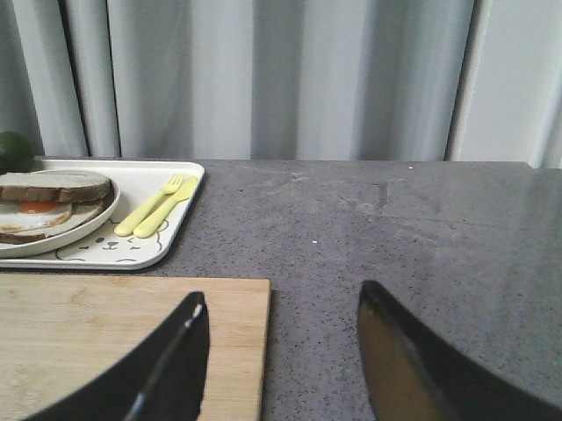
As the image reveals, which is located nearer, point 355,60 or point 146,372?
point 146,372

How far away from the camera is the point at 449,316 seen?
0.393 m

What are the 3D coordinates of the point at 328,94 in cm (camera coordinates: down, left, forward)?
(-16.8, -8.0, 68.6)

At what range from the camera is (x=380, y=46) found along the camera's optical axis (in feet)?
2.123

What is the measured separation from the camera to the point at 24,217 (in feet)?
1.604

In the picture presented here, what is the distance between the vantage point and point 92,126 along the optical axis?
0.715 metres

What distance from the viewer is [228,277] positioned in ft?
1.445

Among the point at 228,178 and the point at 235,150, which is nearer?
the point at 228,178

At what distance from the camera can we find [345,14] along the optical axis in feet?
2.061

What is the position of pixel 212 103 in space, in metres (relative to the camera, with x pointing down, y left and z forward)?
(-0.160, 0.108, 0.716)

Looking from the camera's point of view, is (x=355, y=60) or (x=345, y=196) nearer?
(x=345, y=196)

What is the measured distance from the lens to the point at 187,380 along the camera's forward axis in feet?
0.269

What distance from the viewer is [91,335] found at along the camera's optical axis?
13.78 inches

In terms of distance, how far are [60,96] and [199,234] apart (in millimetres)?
362

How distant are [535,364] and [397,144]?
1.442ft

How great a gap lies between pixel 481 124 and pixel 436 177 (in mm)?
117

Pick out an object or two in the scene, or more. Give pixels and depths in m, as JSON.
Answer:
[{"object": "wooden cutting board", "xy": [114, 338], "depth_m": 0.347}, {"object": "grey counter", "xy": [395, 219], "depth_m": 0.544}]

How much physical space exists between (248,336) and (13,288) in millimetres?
227
